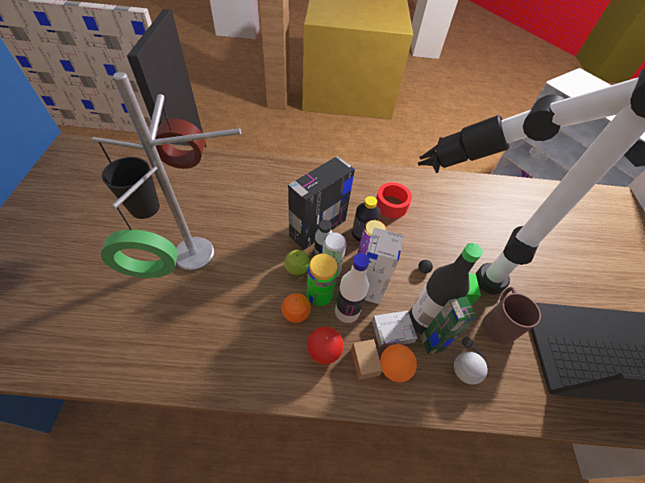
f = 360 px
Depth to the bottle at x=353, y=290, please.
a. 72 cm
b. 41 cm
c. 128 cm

a

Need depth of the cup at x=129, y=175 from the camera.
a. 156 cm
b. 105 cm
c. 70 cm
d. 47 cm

c

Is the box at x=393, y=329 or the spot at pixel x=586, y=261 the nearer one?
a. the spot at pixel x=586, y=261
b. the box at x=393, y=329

b

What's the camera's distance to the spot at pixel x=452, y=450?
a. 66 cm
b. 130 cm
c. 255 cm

b

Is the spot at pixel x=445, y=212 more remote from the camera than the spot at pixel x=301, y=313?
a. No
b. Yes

b

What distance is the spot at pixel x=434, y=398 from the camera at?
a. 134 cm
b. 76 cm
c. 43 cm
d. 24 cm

b

